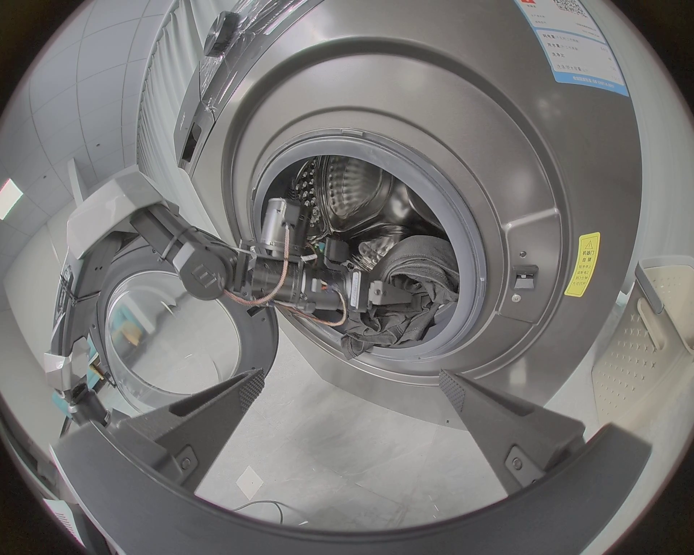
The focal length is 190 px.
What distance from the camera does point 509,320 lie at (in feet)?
0.460

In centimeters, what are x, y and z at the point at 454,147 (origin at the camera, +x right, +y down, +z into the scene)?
(6.8, -8.4, 9.7)

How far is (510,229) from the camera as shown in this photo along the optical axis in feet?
0.347

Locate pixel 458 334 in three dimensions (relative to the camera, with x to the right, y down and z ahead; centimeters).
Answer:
(12.2, 6.4, 18.7)

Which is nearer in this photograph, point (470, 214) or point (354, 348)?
point (470, 214)

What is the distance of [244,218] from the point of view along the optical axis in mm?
276

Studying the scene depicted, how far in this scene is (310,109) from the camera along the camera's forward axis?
12.4 cm

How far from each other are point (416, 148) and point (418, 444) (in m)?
0.583

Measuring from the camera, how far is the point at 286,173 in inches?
7.45

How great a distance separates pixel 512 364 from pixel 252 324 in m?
0.416

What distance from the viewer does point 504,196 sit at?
3.81 inches

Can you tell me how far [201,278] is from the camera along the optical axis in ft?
0.494

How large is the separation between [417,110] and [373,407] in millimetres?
642

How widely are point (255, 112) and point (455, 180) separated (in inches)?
7.99

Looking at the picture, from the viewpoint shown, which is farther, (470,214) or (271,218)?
(271,218)

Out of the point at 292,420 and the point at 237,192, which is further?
the point at 292,420

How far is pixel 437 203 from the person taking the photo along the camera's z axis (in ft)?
0.407
